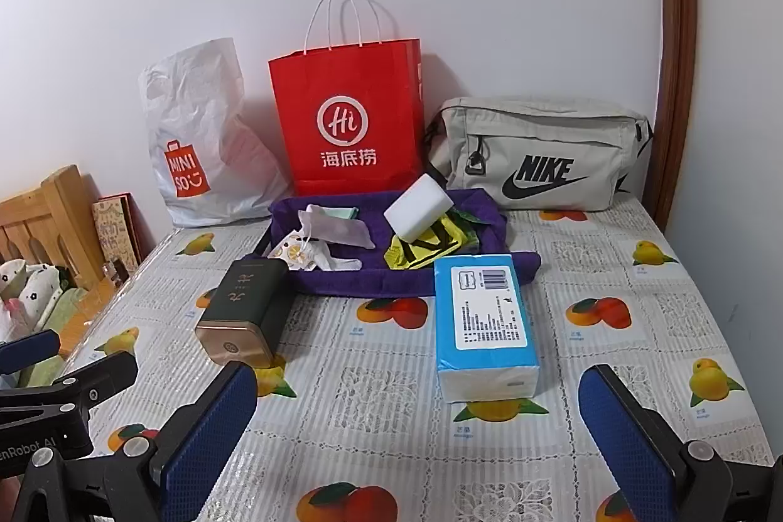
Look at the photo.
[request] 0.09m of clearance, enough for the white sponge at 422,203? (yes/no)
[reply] Yes
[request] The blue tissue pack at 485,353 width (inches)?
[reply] 3.4in
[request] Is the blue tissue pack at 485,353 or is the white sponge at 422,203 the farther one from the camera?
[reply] The white sponge
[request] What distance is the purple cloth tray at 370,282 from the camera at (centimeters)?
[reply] 46.2cm
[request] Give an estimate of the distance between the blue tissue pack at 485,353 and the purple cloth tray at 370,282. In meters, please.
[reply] 0.188m
